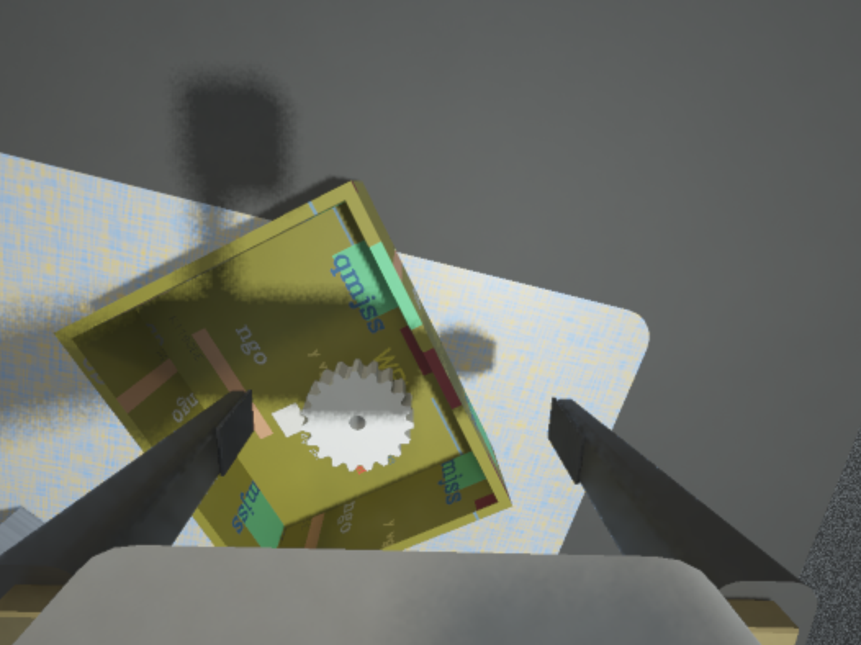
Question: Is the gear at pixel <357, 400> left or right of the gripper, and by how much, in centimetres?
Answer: 2.1 cm left.

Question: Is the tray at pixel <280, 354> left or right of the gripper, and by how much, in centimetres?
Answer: 5.9 cm left.

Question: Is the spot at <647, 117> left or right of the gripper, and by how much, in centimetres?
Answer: 10.4 cm right.

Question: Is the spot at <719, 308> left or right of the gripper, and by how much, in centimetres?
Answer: 15.2 cm right.

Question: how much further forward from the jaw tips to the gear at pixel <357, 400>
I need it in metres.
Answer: 0.043 m.

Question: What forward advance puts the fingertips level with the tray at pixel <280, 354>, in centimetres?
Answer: 5.6 cm.

